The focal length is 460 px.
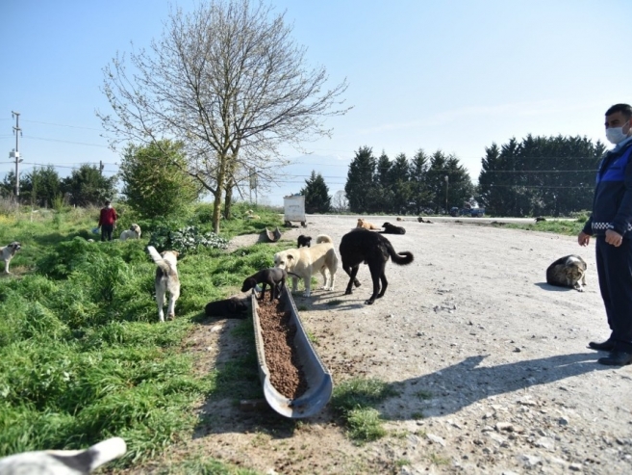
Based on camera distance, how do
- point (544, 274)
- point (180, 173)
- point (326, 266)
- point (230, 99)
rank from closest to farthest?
1. point (326, 266)
2. point (544, 274)
3. point (230, 99)
4. point (180, 173)

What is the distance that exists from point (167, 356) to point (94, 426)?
179cm

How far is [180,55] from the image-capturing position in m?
15.6

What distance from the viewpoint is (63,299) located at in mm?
8325

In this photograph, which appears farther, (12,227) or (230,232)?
(12,227)

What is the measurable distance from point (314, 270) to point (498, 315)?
10.0 feet

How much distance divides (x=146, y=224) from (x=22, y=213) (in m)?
14.1

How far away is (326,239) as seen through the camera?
8.76 m

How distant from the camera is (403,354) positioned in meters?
5.01

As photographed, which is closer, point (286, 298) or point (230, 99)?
point (286, 298)

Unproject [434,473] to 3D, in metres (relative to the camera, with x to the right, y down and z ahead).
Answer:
(0.75, 1.49, 2.89)

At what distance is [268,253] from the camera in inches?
438

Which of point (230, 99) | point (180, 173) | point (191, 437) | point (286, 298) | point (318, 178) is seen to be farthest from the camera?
point (318, 178)

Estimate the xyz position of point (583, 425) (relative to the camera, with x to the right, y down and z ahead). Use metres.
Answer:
(1.99, 1.40, 3.39)

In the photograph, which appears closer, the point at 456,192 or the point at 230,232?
the point at 230,232

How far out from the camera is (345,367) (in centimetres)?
470

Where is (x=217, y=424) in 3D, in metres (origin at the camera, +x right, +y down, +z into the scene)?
(-0.75, 1.43, 3.57)

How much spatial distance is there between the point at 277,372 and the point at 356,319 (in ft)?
7.32

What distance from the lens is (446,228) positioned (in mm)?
25181

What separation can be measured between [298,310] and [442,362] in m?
2.77

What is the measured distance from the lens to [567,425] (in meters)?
3.40

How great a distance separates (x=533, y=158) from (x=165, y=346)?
6370cm

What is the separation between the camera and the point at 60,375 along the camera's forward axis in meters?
4.27
